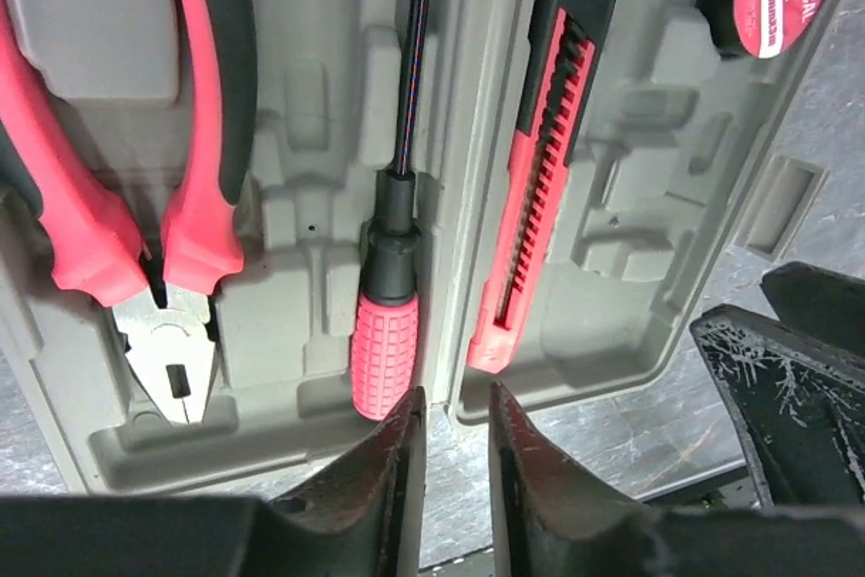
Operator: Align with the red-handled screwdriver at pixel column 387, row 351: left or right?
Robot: Left.
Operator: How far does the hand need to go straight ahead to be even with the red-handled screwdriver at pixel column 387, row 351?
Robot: 1.4 in.
